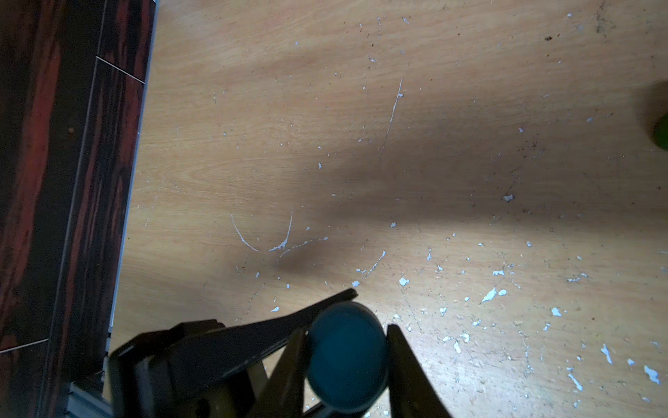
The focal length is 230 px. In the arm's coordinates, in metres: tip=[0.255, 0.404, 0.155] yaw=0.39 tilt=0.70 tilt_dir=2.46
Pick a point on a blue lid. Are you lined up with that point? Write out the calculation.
Blue lid: at (346, 358)
Spot straight below the gripper: (339, 340)
Gap right in the picture: about 0.007 m
Gap up in the picture: about -0.002 m
Picture right, in the arm's axes = (cos(yaw), sin(yaw)) = (cos(0.39), sin(0.39)) = (0.925, 0.380)
Picture up, in the arm's axes = (-sin(yaw), cos(yaw)) = (-0.380, 0.925)
Move = gap right * picture right + gap up * picture up = 0.007 * (0.925, 0.380) + (-0.002) * (-0.380, 0.925) = (0.007, 0.001) m
New position = tip + move = (0.255, 0.404) + (0.007, 0.001) = (0.262, 0.405) m
Distance to move = sqrt(0.007^2 + 0.001^2) = 0.007 m
Lined up (within 0.02 m)? 0.007 < 0.02, so yes
